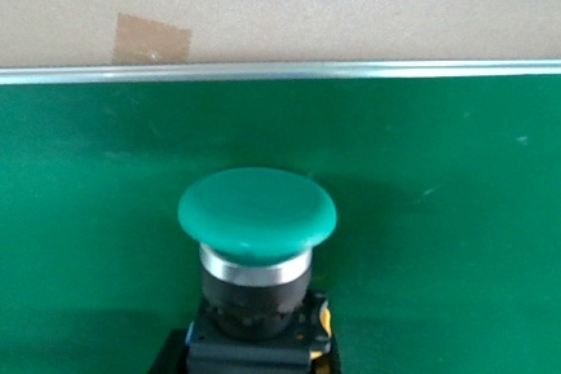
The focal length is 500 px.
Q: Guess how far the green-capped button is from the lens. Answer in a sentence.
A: The green-capped button lies at roughly 12.3 cm from the camera.
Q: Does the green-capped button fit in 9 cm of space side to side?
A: Yes
